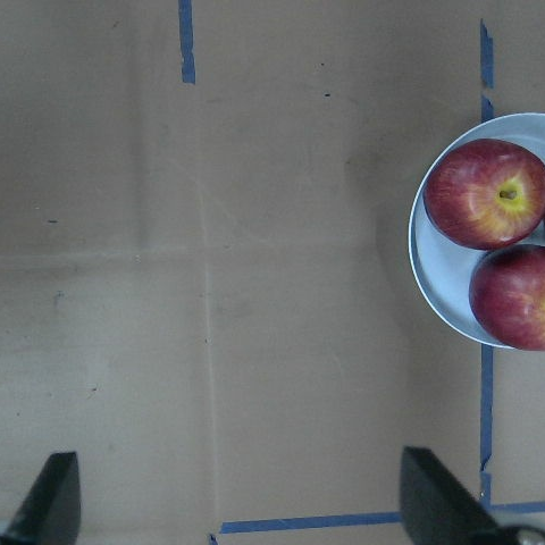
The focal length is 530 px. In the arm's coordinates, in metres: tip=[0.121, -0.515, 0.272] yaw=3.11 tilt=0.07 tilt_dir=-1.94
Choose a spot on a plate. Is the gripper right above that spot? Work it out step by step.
Plate: at (443, 266)
Going straight down, the gripper lands at: (208, 331)
Offset right in the image ≈ 0.190 m
Offset up in the image ≈ 0.049 m
Image right, in the arm's axes = (cos(yaw), sin(yaw)) = (cos(3.11), sin(3.11)) = (-1.000, 0.032)
Image up, in the arm's axes = (-sin(yaw), cos(yaw)) = (-0.032, -1.000)
Move = offset right * image right + offset up * image up = 0.190 * (-1.000, 0.032) + 0.049 * (-0.032, -1.000) = (-0.192, -0.043) m
Goal = tip + move = (0.121, -0.515) + (-0.192, -0.043) = (-0.071, -0.558) m
Distance to move = sqrt((-0.192)^2 + (-0.043)^2) = 0.197 m
Lined up (within 0.02 m)? 0.197 >= 0.02, so no
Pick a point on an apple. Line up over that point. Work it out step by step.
Apple: at (486, 192)
Going straight down, the gripper lands at: (208, 331)
Offset right in the image ≈ 0.187 m
Offset up in the image ≈ 0.100 m
Image right, in the arm's axes = (cos(yaw), sin(yaw)) = (cos(3.11), sin(3.11)) = (-1.000, 0.032)
Image up, in the arm's axes = (-sin(yaw), cos(yaw)) = (-0.032, -1.000)
Move = offset right * image right + offset up * image up = 0.187 * (-1.000, 0.032) + 0.100 * (-0.032, -1.000) = (-0.190, -0.094) m
Goal = tip + move = (0.121, -0.515) + (-0.190, -0.094) = (-0.069, -0.609) m
Distance to move = sqrt((-0.190)^2 + (-0.094)^2) = 0.212 m
Already lined up (within 0.02 m)? 0.212 >= 0.02, so no
